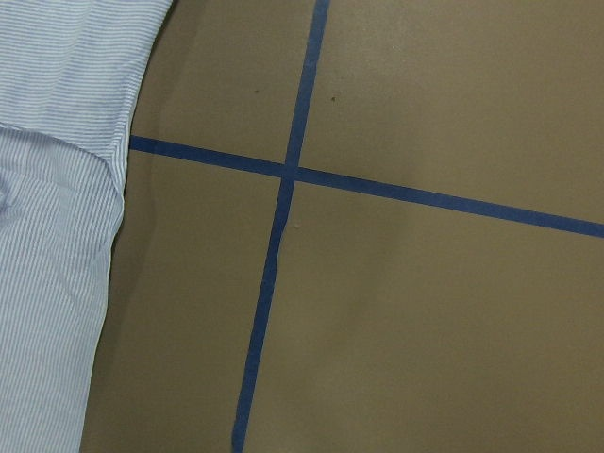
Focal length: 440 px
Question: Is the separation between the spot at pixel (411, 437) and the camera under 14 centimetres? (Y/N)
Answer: N.

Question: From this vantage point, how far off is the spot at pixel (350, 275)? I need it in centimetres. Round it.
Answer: Around 31 centimetres.

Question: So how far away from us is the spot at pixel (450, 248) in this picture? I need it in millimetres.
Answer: That's 317 millimetres.

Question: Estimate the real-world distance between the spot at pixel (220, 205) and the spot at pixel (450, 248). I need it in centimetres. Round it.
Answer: Approximately 17 centimetres.

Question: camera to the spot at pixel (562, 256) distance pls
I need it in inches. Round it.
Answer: Maybe 13 inches.

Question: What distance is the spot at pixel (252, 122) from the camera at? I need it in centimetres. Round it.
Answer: Its depth is about 31 centimetres.

